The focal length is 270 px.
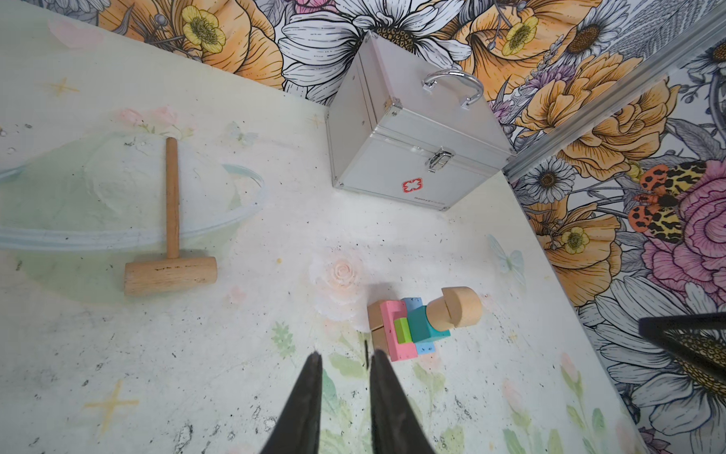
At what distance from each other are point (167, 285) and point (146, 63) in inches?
12.41

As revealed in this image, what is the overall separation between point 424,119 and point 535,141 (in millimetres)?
604

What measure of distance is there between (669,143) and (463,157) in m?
0.520

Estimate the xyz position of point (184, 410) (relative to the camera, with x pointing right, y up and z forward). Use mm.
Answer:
(-151, -144, 228)

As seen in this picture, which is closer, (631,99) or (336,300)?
(336,300)

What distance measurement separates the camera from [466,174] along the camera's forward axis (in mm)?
458

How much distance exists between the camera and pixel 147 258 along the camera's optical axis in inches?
10.19

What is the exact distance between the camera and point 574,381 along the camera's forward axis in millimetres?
522

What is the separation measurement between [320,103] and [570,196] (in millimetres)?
677

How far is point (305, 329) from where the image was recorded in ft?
1.022

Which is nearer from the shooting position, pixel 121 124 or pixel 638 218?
pixel 121 124

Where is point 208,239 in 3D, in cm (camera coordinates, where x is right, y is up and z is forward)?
(-17.4, -1.3, 29.7)

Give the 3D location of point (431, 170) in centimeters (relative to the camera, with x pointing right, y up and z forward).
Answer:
(10.4, 8.3, 42.8)

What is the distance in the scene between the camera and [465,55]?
0.511 meters

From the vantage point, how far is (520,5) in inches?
17.89

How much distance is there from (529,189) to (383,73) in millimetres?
674

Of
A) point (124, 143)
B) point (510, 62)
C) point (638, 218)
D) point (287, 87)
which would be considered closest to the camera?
point (124, 143)

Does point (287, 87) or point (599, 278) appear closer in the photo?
point (287, 87)

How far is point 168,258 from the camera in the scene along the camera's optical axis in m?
0.255

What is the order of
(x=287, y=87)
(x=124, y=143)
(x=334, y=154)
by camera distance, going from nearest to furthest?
(x=124, y=143), (x=334, y=154), (x=287, y=87)

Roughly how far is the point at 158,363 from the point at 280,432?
0.240 metres

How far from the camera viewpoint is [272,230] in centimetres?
34.3

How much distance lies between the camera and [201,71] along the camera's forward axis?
40.1 cm
